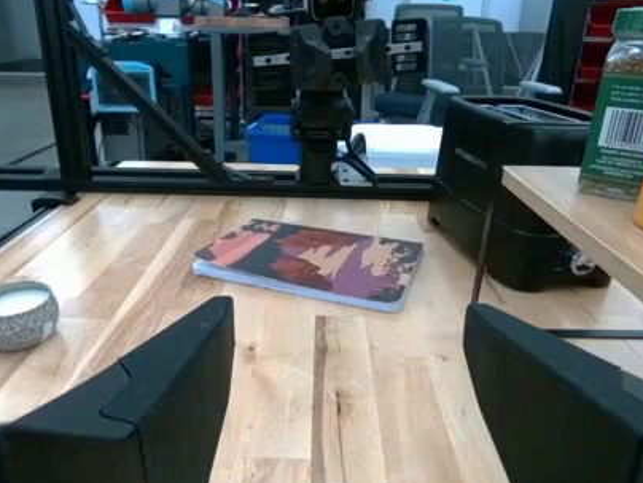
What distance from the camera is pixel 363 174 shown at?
76.9 cm

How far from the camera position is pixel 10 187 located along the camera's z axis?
0.764 metres

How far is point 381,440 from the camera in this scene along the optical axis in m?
0.328

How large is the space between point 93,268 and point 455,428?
39.2 cm

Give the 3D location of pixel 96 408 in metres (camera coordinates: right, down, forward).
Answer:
(-0.027, 0.020, 0.060)

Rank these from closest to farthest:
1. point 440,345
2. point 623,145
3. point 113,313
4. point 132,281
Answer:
point 623,145 → point 440,345 → point 113,313 → point 132,281

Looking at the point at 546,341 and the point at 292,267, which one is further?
the point at 292,267

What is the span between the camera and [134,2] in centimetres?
237.1

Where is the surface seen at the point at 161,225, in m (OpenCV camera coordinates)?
(-0.203, -0.020, 0.645)

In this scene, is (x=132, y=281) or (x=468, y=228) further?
(x=468, y=228)

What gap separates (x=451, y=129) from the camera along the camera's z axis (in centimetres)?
62.0

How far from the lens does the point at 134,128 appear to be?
2.620m

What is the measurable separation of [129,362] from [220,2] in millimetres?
3475

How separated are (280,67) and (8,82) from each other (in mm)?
5870

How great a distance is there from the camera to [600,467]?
6.7cm

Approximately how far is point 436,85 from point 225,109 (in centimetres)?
107.7

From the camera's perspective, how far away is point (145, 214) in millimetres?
685

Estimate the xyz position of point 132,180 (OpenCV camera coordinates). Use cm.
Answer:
(-28.4, -9.1, 76.4)

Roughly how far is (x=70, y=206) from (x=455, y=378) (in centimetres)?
56.9

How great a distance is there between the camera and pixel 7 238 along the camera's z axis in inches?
23.64

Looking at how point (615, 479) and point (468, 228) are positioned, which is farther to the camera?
point (468, 228)

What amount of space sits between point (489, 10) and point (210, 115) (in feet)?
9.811

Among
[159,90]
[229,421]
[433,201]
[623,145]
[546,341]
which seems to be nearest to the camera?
[546,341]
